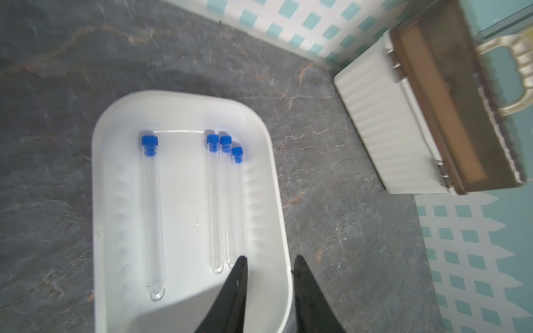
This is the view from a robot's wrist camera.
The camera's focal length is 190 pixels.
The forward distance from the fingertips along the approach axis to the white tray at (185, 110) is 0.13 m.
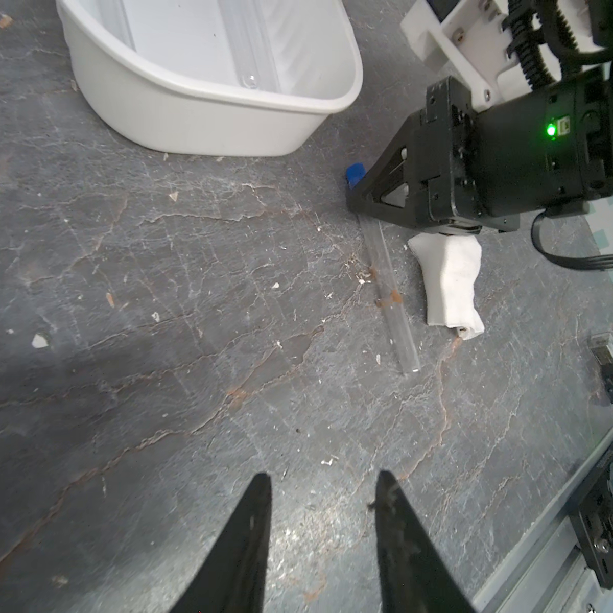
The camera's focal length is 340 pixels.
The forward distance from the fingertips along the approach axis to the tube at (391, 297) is 0.18 m.
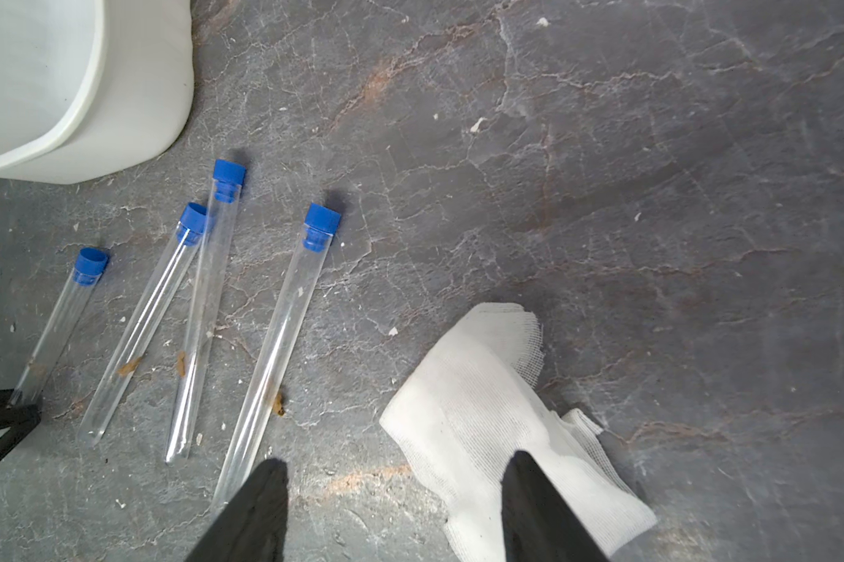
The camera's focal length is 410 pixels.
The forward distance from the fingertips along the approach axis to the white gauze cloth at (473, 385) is 0.05 m.
